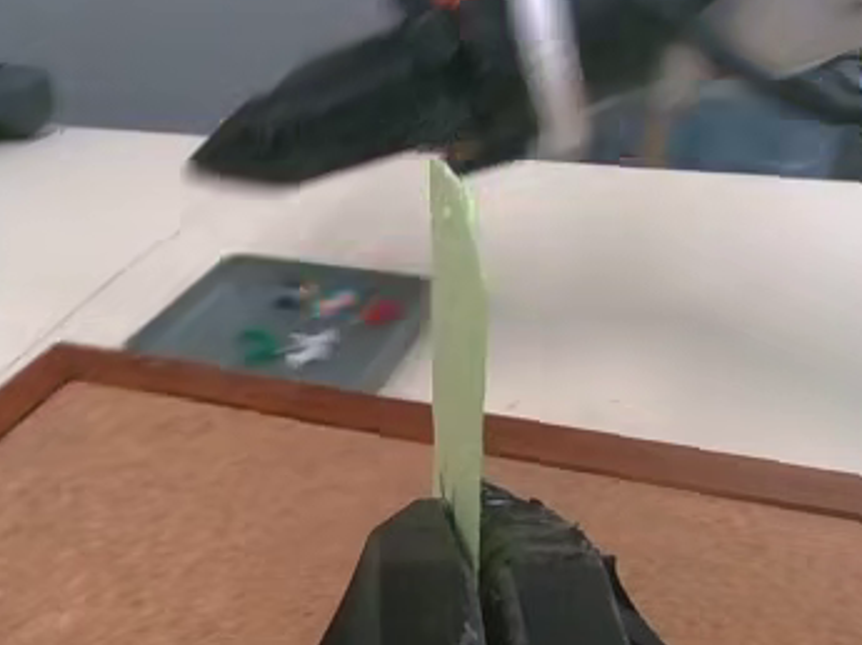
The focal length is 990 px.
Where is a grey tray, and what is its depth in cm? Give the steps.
Location: (233, 296)
Edge pixels: (170, 302), (415, 337)
Span in the image = √((415 − 170)² + (337 − 302)²) = 247 px
Actual span ≈ 9.5 cm
Depth = focal length × actual span ÷ span in the image = 990 × 9.5 ÷ 247 = 38.1 cm
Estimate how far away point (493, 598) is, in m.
0.074
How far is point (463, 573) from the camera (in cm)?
7.5
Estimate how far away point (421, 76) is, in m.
0.288
